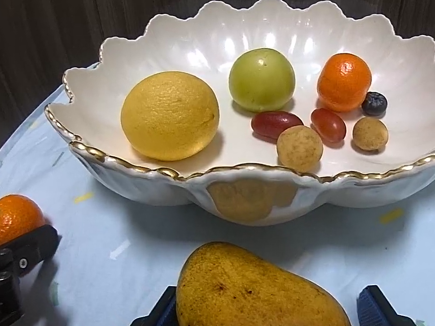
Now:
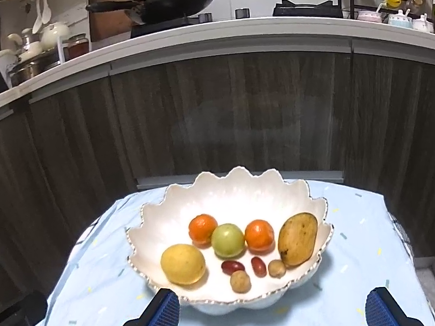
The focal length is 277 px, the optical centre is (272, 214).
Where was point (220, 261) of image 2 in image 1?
[247, 118]
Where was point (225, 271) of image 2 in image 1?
[262, 134]
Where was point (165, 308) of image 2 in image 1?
on the gripper
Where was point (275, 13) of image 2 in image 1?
out of view
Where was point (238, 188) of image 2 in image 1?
[269, 24]
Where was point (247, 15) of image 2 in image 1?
out of view
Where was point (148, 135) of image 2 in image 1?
out of view
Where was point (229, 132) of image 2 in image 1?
out of view
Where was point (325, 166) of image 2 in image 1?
hidden
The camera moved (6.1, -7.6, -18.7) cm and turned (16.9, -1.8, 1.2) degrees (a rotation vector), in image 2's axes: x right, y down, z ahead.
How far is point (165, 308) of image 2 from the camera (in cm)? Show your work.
Match in image 1: it moves with the camera, so can't triangulate
Depth by eye ≈ 9.7 cm
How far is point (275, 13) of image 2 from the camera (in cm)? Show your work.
Match in image 1: out of view, so can't triangulate
Depth by eye ≈ 62.9 cm
